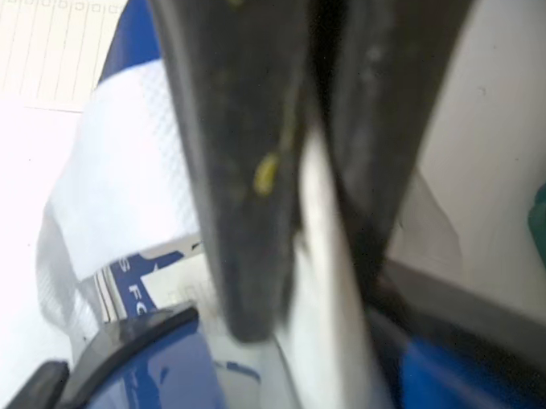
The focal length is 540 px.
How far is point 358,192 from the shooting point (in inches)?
2.74

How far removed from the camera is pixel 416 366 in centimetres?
7.1

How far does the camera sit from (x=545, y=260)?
1.026ft

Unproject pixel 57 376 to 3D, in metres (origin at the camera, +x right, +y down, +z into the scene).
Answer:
(-0.037, 0.026, 0.097)

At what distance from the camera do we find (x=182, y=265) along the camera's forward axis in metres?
0.104

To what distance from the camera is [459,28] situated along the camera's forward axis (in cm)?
5.3

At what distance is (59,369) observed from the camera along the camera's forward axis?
0.098m

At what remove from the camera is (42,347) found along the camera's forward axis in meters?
0.281

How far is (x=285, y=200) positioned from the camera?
0.227 ft

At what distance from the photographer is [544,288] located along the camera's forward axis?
31.7 centimetres

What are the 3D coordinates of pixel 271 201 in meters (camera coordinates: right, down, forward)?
(0.000, -0.001, 0.068)
